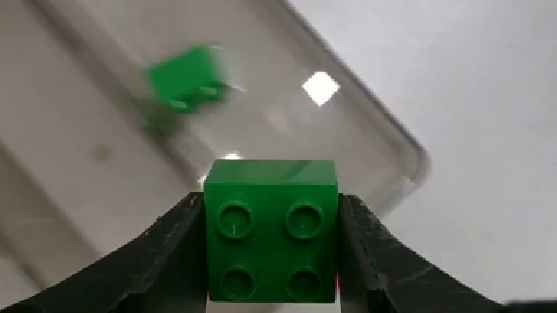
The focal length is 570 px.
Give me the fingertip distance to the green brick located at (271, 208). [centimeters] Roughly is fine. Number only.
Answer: 2
